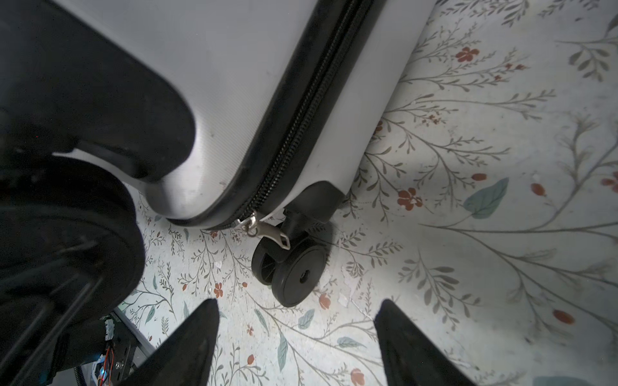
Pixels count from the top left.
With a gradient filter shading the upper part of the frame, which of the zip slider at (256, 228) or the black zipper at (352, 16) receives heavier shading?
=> The black zipper
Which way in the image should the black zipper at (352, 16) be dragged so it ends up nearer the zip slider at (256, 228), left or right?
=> Left
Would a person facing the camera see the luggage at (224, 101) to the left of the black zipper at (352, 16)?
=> No
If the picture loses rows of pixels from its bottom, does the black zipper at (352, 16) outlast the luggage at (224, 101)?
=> Yes
